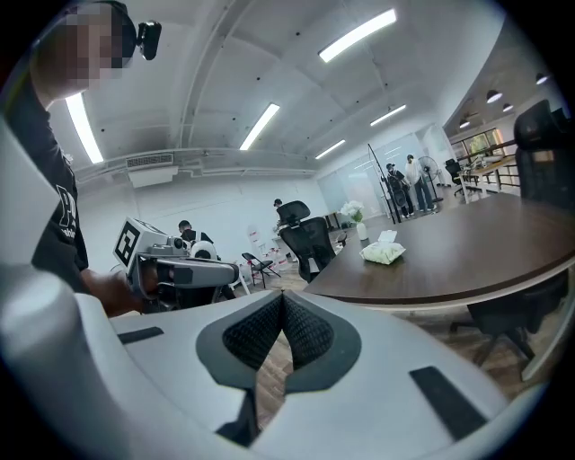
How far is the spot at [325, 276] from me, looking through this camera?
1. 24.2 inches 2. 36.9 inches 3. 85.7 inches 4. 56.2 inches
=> 1. 24.2 inches
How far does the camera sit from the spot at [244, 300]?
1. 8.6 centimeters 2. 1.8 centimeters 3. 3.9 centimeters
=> 1. 8.6 centimeters
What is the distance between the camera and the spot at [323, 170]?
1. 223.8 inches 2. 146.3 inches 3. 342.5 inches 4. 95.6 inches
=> 1. 223.8 inches
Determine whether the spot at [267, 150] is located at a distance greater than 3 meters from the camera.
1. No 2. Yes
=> 2. Yes
